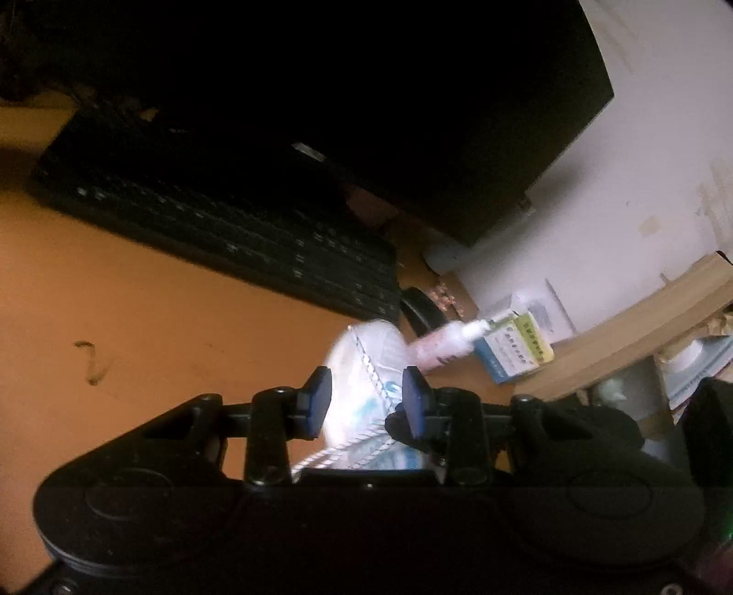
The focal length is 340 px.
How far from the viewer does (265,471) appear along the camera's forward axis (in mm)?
61

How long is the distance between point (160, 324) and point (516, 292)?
57.7cm

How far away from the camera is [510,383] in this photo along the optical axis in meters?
0.627

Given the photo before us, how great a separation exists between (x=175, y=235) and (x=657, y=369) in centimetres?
70.8

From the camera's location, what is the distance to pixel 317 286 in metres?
0.348

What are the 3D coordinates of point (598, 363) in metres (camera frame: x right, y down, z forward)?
(0.406, 0.115, 0.500)

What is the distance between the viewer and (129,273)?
0.224 m

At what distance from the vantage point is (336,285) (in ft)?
1.205

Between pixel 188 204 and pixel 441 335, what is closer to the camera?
pixel 188 204

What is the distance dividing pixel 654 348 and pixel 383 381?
0.482m

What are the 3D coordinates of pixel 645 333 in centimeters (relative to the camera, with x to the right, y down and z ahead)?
(48.3, 6.2, 45.0)

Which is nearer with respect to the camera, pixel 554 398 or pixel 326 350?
pixel 326 350

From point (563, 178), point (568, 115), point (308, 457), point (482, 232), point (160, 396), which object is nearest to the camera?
point (160, 396)

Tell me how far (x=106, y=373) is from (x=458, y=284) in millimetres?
620

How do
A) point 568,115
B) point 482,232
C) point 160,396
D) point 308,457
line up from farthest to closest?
point 482,232, point 568,115, point 308,457, point 160,396

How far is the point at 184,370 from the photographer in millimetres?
227

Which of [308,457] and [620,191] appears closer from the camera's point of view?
[308,457]

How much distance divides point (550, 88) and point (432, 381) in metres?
0.387

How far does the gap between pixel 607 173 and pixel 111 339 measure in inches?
28.68

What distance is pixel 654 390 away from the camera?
54.3 centimetres

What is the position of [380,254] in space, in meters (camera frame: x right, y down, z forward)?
(0.016, -0.057, 0.448)

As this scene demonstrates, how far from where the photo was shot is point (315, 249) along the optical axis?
364 millimetres

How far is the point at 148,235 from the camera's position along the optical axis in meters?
0.236
